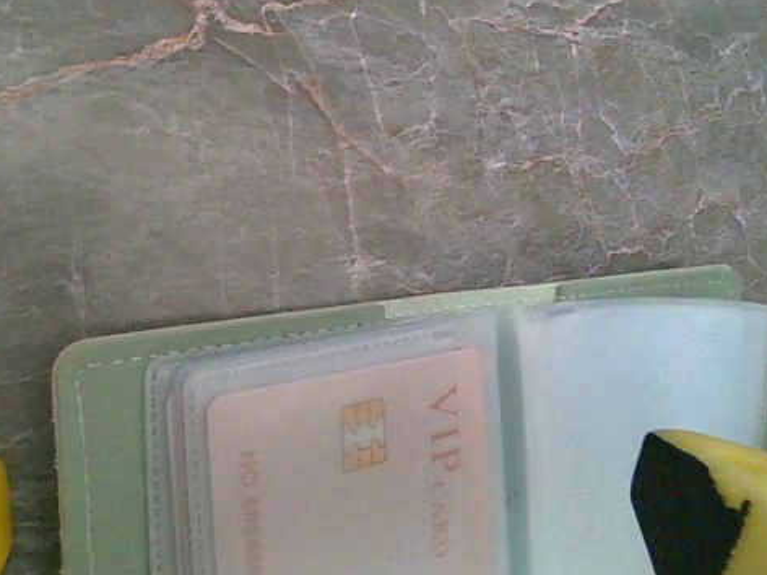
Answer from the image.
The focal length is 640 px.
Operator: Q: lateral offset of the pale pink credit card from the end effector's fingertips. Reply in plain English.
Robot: Maybe 0.006 metres right.
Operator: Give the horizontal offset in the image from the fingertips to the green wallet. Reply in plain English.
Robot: For the green wallet: 0.035 metres left.
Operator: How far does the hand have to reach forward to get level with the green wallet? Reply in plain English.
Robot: 0.012 metres along the approach axis.
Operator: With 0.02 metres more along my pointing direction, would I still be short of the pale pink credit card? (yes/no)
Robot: No.
